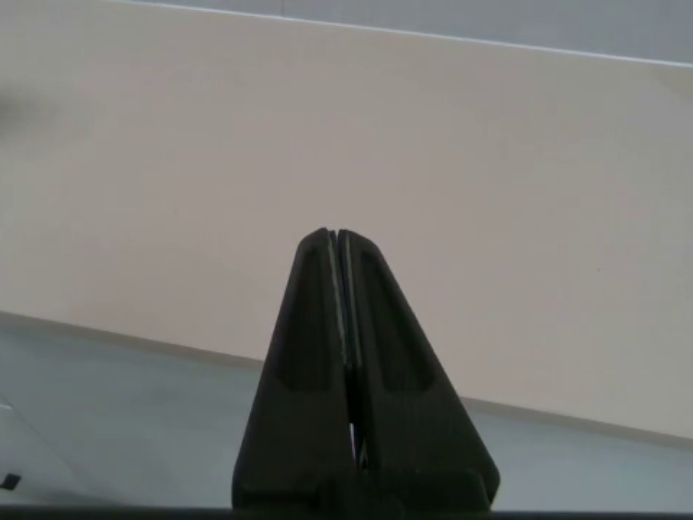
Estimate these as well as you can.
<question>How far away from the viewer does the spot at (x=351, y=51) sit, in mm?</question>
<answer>684 millimetres</answer>
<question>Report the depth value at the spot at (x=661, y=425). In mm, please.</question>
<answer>347 millimetres</answer>
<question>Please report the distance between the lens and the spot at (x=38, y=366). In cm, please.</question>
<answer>42.5 centimetres</answer>
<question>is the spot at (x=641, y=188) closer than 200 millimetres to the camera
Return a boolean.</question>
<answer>False</answer>
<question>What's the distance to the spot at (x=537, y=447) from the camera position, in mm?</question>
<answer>383 millimetres</answer>
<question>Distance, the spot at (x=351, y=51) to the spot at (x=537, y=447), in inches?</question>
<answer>21.9 inches</answer>
